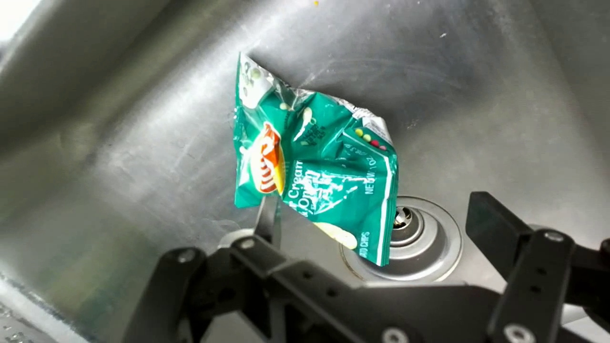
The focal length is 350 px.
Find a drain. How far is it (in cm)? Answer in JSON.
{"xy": [426, 234], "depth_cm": 33.8}
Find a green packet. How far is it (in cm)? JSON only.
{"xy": [314, 149], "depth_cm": 24.1}
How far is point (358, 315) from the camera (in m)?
0.075
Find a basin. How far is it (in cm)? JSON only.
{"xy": [460, 67], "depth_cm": 25.3}
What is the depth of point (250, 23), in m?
0.253
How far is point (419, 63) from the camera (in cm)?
25.5
